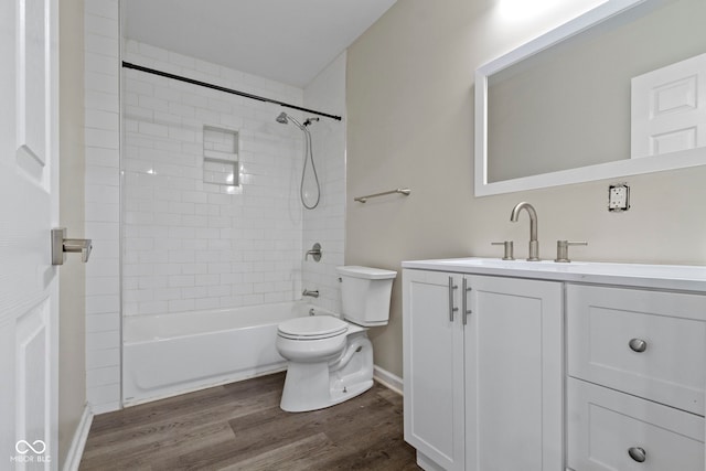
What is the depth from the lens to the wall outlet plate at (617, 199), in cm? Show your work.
Edge pixels: (619, 183), (618, 211)
Physical size across the line of sight ≈ 10.2 cm
Apparent size = √((619 − 618)² + (211 − 183)²) = 28 px
Focal length ≈ 330 px
Depth = focal length × physical size ÷ apparent size = 330 × 10.2 ÷ 28 = 120.2 cm
